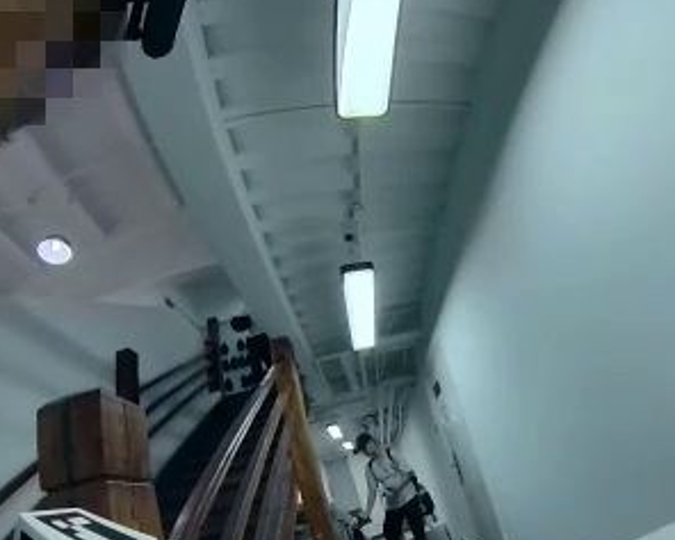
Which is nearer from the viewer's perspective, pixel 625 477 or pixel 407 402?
pixel 625 477

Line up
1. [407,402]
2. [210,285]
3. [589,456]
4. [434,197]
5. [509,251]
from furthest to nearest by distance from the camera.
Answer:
[210,285], [407,402], [434,197], [509,251], [589,456]

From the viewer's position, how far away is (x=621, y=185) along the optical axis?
0.750 meters

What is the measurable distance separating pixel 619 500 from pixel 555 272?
2.872 ft

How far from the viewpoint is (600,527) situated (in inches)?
30.76

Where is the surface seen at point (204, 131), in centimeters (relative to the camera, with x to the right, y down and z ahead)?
(-53.6, -55.4, 146.6)

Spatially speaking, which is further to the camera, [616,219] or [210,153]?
[210,153]

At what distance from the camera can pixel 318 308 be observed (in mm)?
3084

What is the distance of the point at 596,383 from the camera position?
0.866 metres

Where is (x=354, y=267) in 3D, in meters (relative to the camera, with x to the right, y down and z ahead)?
(0.099, -0.015, 2.151)

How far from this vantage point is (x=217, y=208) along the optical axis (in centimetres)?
179.7

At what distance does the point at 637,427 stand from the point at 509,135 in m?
1.220

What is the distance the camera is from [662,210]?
612mm

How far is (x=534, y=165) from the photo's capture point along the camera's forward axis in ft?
3.850

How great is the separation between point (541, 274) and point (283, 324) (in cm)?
202.5

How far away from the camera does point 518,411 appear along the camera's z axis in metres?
1.456

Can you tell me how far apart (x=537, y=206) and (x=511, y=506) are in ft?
6.062

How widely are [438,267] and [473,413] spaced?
1.095 meters

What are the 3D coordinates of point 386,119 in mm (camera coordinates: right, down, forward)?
(203, -745, 1761)

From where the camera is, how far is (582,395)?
0.938 m

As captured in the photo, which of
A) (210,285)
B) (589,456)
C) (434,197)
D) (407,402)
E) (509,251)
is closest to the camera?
(589,456)

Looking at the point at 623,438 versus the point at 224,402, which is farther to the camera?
the point at 224,402

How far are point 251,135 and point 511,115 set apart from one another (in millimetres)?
1145
